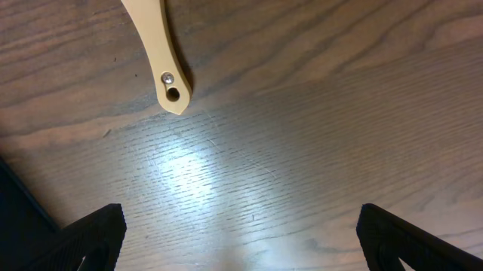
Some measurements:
The gap between the jaw tips and the beige handle is about 5.8in.
